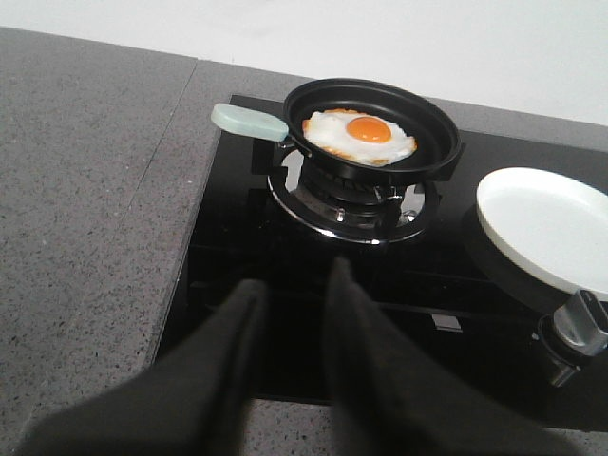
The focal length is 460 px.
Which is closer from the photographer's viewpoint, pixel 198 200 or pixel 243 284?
pixel 243 284

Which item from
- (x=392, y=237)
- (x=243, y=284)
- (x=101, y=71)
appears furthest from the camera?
(x=101, y=71)

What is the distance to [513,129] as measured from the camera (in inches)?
26.63

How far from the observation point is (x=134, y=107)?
551 mm

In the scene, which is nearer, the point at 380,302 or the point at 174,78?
the point at 380,302

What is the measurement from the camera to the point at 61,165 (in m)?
0.449

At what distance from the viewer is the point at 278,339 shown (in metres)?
0.332

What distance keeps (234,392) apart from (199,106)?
0.529 meters

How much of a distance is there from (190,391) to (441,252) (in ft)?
1.291

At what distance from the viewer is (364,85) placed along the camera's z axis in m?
0.494

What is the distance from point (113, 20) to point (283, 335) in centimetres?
53.6

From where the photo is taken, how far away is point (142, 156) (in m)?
0.481

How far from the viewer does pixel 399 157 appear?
0.419 m

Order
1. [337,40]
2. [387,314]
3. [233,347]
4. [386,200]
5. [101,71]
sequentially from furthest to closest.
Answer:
[337,40] → [101,71] → [386,200] → [387,314] → [233,347]

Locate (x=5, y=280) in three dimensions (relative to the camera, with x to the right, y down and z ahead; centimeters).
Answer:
(-21.7, 5.4, 34.1)

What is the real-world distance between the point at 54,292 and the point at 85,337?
4.9 centimetres

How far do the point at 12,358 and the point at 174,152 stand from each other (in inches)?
10.05

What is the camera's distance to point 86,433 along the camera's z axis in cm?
5.5

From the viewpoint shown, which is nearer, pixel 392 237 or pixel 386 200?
pixel 386 200

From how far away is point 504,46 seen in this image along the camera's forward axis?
2.205 ft

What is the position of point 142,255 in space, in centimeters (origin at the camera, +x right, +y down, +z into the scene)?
(-13.2, 3.9, 37.9)

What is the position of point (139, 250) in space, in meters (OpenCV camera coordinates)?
(-0.135, 0.035, 0.382)

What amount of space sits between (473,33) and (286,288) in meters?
0.494
